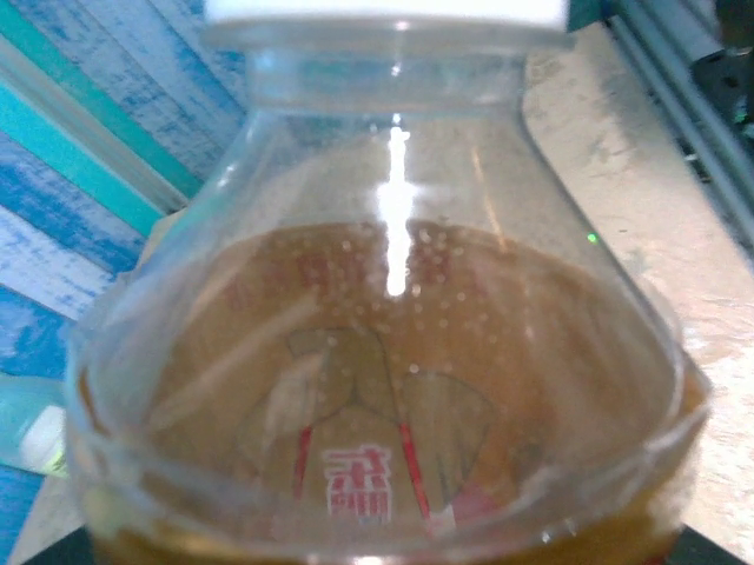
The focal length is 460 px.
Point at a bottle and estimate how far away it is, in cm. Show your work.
Pixel: (32, 412)
Endpoints: (32, 377), (32, 471)
Apparent size = 471 − 377 = 94 px
Physical size ≈ 6.9 cm
Distance from the camera = focal length × physical size / apparent size = 460 × 6.9 / 94 = 33.8 cm
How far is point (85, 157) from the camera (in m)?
0.71
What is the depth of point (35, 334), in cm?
57.8
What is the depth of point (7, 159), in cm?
60.7
